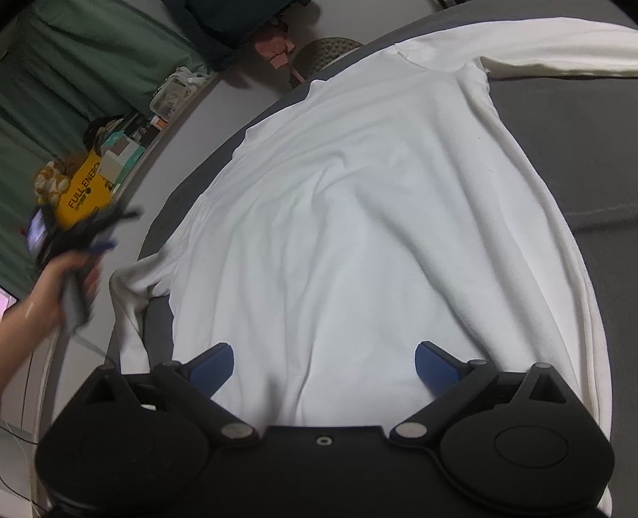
Query: What's the z-distance of point 280,443 from the camera? Tell me briefly.
Result: It's about 56 mm away.
Query: From the camera, how far is point 160,185? Tell me briefly.
Result: 788 mm or so.
Query: I'm trying to figure out if point 350,40 or point 325,464 is closer to the camera. Which? Tell me briefly.
Result: Looks like point 325,464.
Query: how far point 160,185 from point 254,451
Tell me briefly.
Result: Roughly 950 mm.
